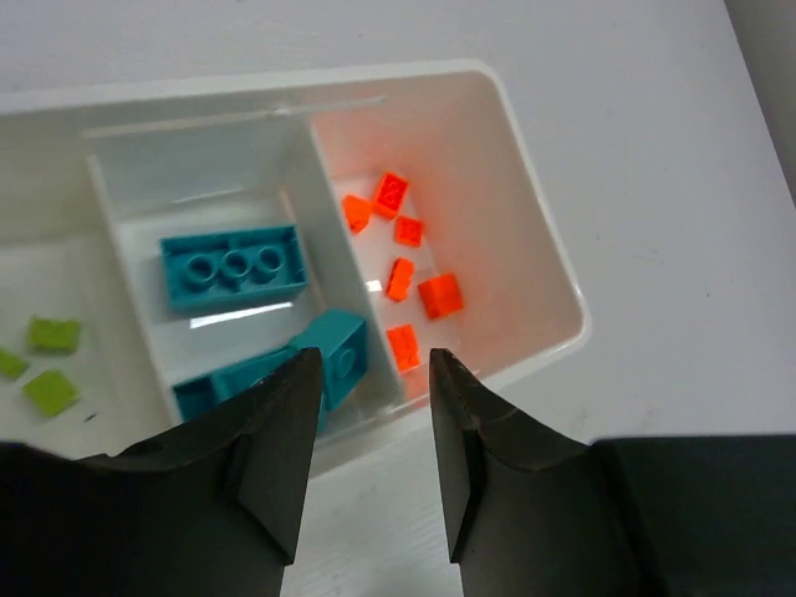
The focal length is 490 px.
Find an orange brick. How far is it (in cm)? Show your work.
Pixel: (402, 336)
Edges: (398, 327), (412, 367)
Apparent span = √((412 - 398)² + (367 - 327)²) = 42 px
Physical span ≈ 2.3 cm
Depth = focal length × physical span / apparent span = 490 × 2.3 / 42 = 26.8 cm
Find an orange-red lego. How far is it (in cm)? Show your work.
Pixel: (440, 292)
Edges: (435, 277), (447, 314)
Apparent span = √((447 - 435)² + (314 - 277)²) = 39 px
Physical span ≈ 2.2 cm
Depth = focal length × physical span / apparent span = 490 × 2.2 / 39 = 27.6 cm
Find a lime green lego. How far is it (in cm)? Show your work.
Pixel: (47, 391)
Edges: (38, 376), (64, 409)
Apparent span = √((64 - 38)² + (409 - 376)²) = 42 px
Physical span ≈ 1.7 cm
Depth = focal length × physical span / apparent span = 490 × 1.7 / 42 = 19.8 cm
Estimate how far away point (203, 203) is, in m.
0.247
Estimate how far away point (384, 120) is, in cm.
23.5
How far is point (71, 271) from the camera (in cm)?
22.2
